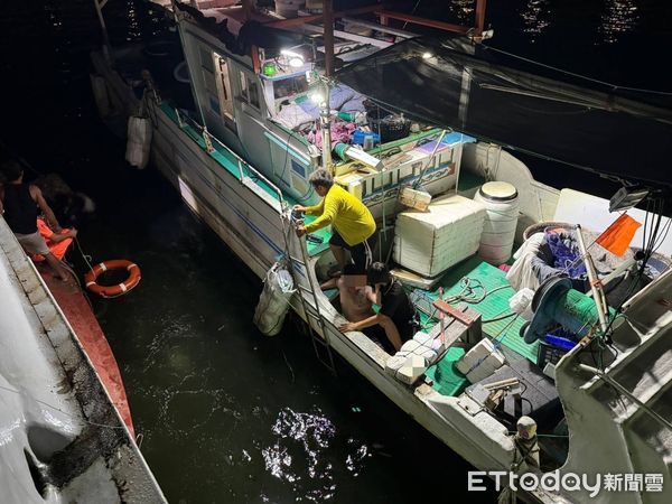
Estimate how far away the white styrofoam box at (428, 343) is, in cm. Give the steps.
Opposite edges: (414, 334), (443, 348)
Physical span ≈ 38.3 cm
Span in the image = √((443 − 414)² + (348 − 334)²) = 32 px
Focal length ≈ 480 px
Depth = focal length × physical span / span in the image = 480 × 38.3 / 32 = 574.5 cm
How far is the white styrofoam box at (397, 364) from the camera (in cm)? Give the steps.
Opposite edges: (402, 354), (387, 371)
Physical span ≈ 26.2 cm
Span in the image = √((402 − 387)² + (371 − 354)²) = 23 px
Depth = focal length × physical span / span in the image = 480 × 26.2 / 23 = 546.8 cm
